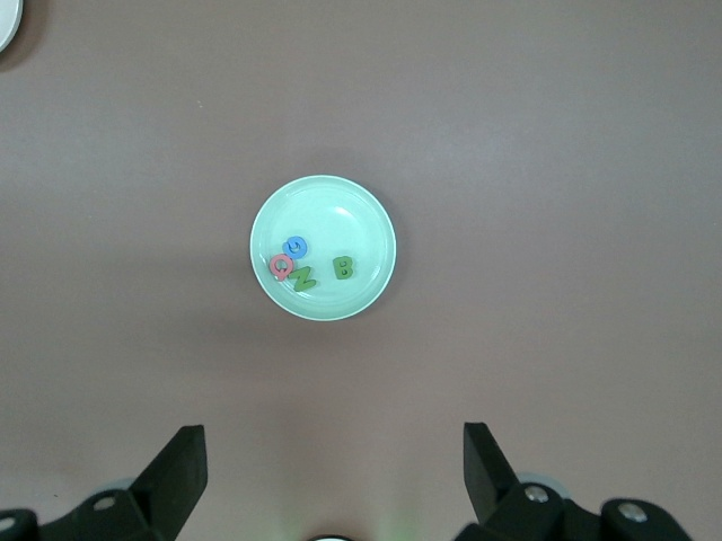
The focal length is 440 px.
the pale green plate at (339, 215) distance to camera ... 605 mm.
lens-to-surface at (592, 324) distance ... 617 mm.
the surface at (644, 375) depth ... 626 mm.
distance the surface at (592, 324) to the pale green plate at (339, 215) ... 391 mm.
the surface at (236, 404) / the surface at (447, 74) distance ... 559 mm.
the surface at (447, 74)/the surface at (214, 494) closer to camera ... The surface at (447, 74).
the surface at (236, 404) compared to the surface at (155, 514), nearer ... The surface at (155, 514).
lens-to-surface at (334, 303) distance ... 615 mm.
